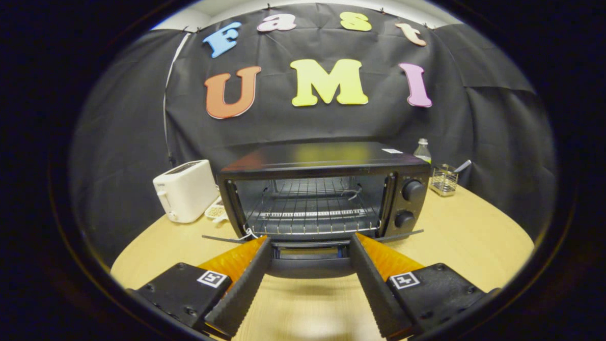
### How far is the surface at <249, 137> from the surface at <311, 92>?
roughly 36.5 cm

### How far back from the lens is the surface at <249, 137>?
About 71.5 cm.

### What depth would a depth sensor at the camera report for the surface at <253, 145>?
It's roughly 72.6 cm from the lens.

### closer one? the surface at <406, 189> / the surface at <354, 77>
Closer: the surface at <406, 189>

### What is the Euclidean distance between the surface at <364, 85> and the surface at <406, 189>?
About 67.5 cm apart.

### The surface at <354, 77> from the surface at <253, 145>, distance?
My estimate is 60.9 cm.

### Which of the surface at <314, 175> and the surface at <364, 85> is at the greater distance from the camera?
The surface at <364, 85>, by depth.

